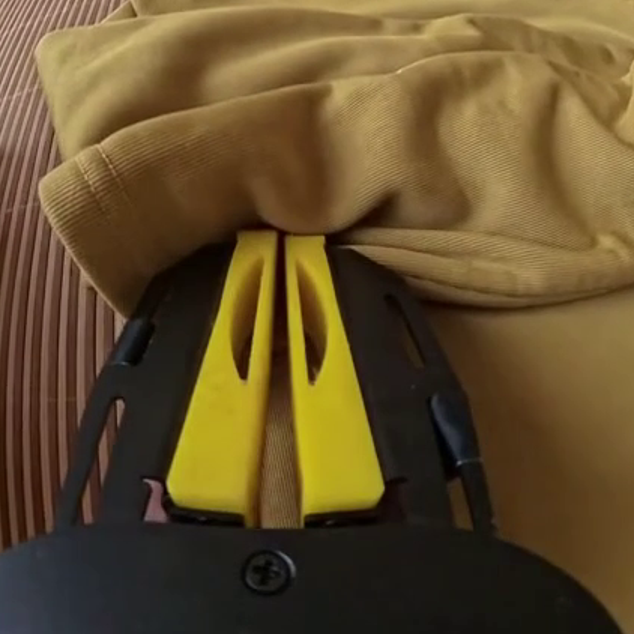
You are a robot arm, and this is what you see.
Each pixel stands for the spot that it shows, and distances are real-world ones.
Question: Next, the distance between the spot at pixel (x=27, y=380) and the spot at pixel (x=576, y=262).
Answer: about 223 mm

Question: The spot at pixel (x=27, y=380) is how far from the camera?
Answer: about 148 mm

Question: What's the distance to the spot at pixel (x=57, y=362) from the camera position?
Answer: about 150 mm

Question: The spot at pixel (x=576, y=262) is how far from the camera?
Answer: about 148 mm

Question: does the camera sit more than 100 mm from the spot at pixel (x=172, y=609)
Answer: no

